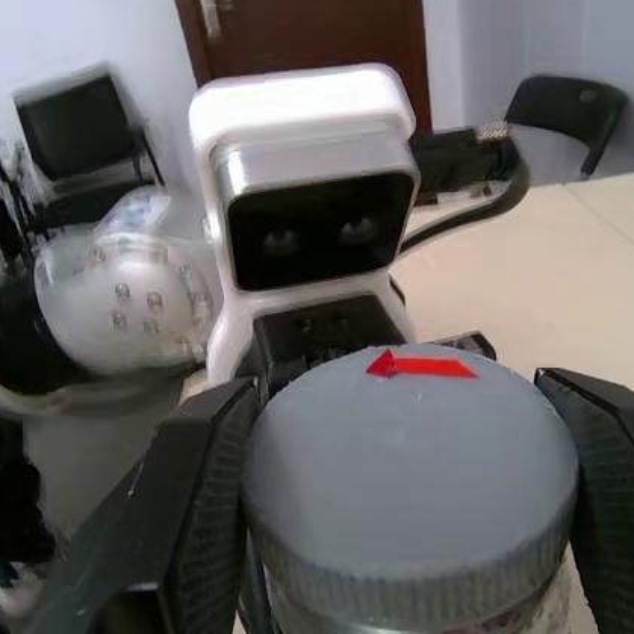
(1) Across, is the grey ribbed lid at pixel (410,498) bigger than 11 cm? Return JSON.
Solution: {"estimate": false}
